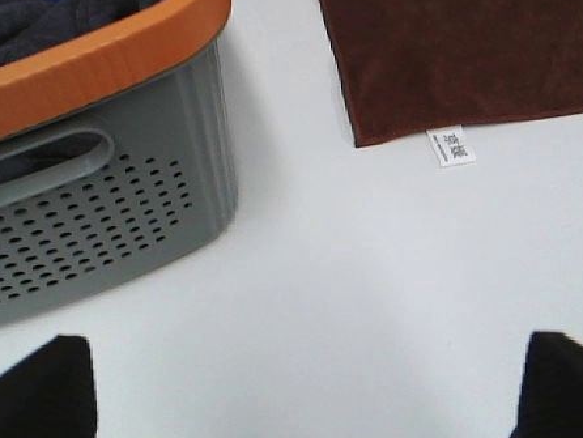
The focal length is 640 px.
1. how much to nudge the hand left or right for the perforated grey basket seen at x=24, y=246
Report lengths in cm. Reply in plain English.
I'd say 13.8 cm to the left.
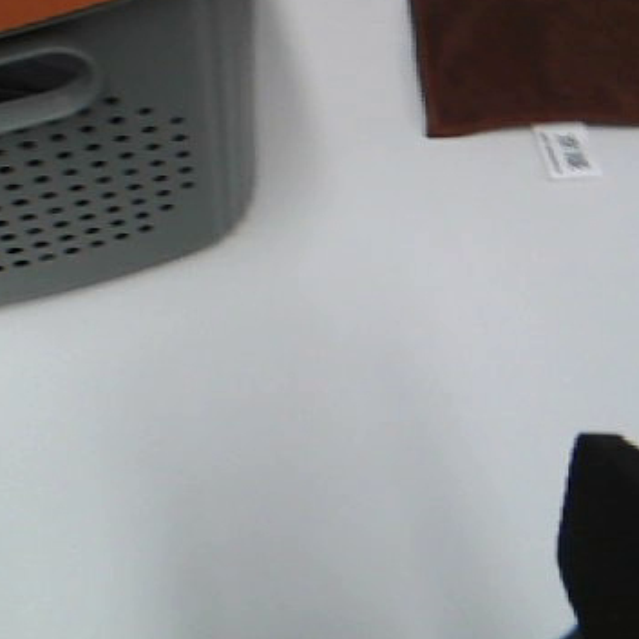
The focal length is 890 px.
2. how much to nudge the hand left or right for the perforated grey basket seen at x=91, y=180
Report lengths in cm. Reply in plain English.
I'd say 6.1 cm to the left.
